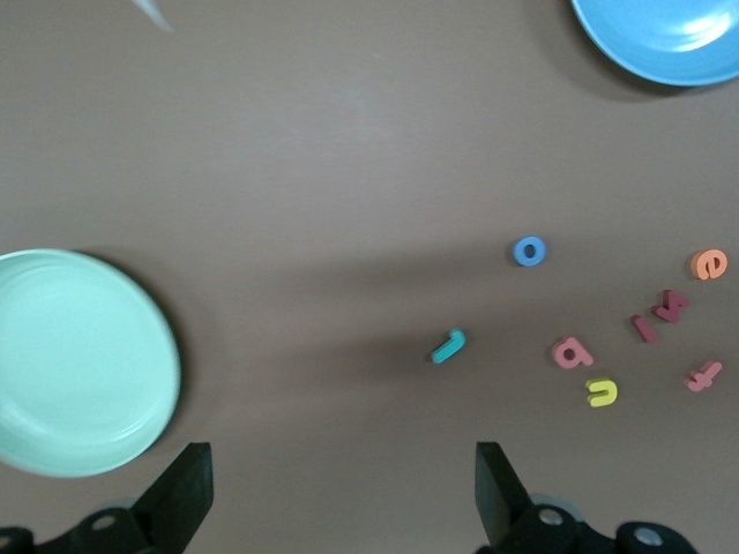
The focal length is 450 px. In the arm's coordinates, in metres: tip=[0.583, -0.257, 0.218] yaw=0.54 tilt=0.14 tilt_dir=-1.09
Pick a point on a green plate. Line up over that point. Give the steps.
Green plate: at (81, 365)
Where the gripper would land: (362, 297)
Error right in the image: about -0.247 m
Error up in the image: about -0.054 m
Image right, in the arm's axes = (cos(yaw), sin(yaw)) = (cos(0.54), sin(0.54)) = (0.858, 0.514)
Image up, in the arm's axes = (-sin(yaw), cos(yaw)) = (-0.514, 0.858)
Move = error right * image right + error up * image up = -0.247 * (0.858, 0.514) + (-0.054) * (-0.514, 0.858) = (-0.184, -0.173) m
Goal = tip + move = (0.583, -0.257) + (-0.184, -0.173) = (0.399, -0.430) m
Distance to move = sqrt((-0.184)^2 + (-0.173)^2) = 0.253 m
Lined up to begin with (within 0.02 m)? 0.253 >= 0.02, so no
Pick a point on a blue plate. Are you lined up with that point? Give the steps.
Blue plate: at (670, 40)
Where the gripper would land: (362, 297)
Error right in the image: about 0.240 m
Error up in the image: about 0.196 m
Image right, in the arm's axes = (cos(yaw), sin(yaw)) = (cos(0.54), sin(0.54)) = (0.858, 0.514)
Image up, in the arm's axes = (-sin(yaw), cos(yaw)) = (-0.514, 0.858)
Move = error right * image right + error up * image up = 0.240 * (0.858, 0.514) + 0.196 * (-0.514, 0.858) = (0.105, 0.292) m
Goal = tip + move = (0.583, -0.257) + (0.105, 0.292) = (0.688, 0.035) m
Distance to move = sqrt(0.105^2 + 0.292^2) = 0.310 m
Lined up (within 0.02 m)? 0.310 >= 0.02, so no
